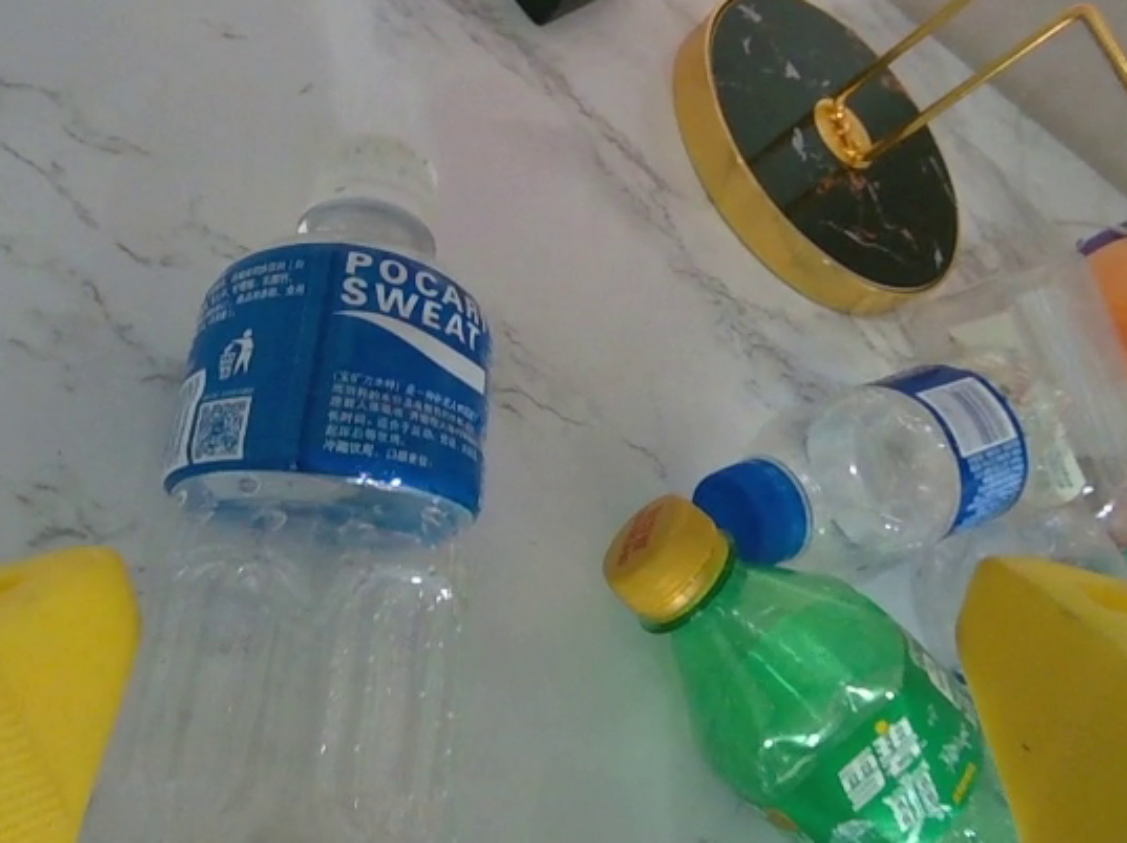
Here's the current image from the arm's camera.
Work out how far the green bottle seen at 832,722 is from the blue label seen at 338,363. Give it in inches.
Around 5.5 inches.
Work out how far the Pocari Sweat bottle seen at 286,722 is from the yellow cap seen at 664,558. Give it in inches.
Around 3.6 inches.
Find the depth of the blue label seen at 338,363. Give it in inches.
Maybe 5.8 inches.
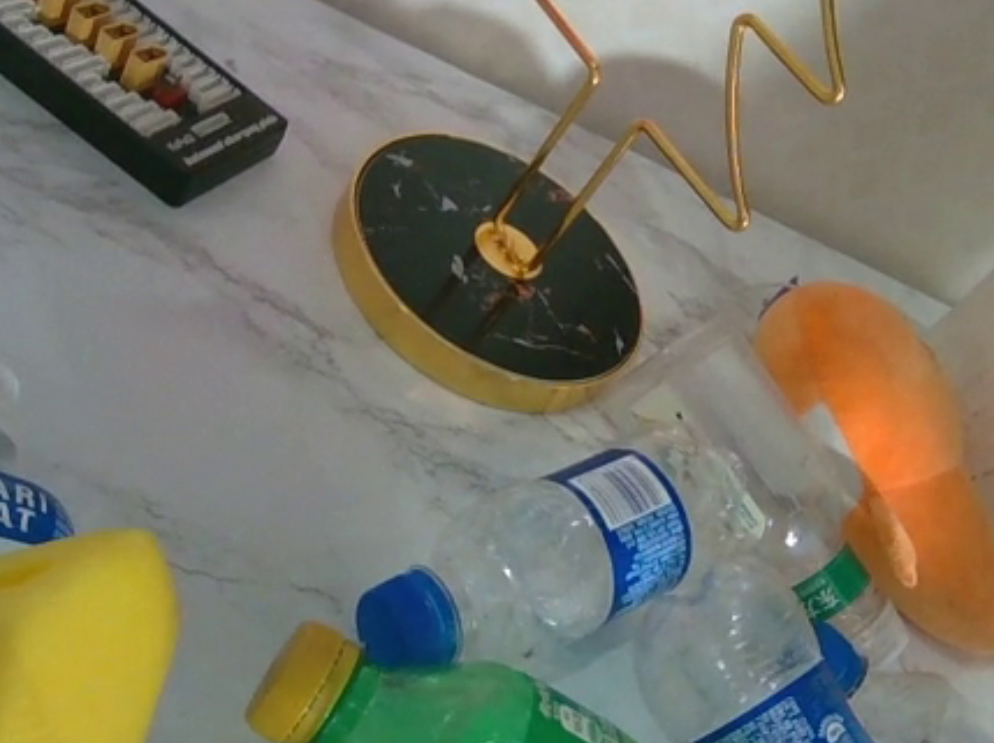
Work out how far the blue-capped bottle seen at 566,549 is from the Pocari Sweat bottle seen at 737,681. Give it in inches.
Around 3.0 inches.
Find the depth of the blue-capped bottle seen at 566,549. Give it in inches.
Maybe 11.5 inches.
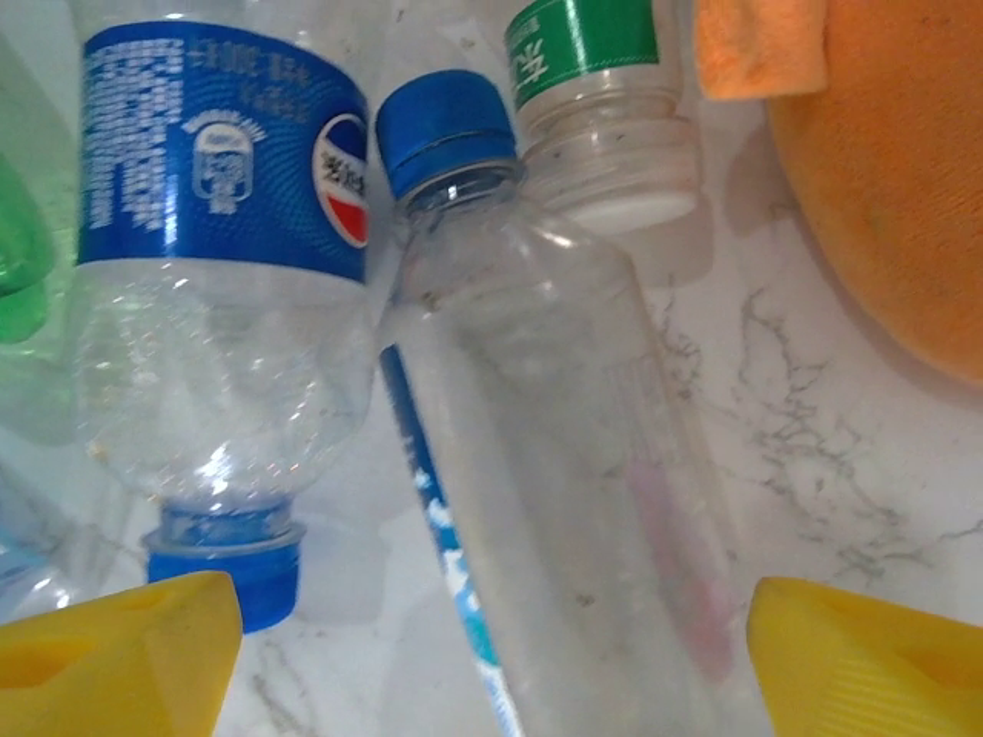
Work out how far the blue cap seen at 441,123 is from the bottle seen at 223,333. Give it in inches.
Around 2.3 inches.
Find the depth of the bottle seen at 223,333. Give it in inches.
Maybe 4.1 inches.
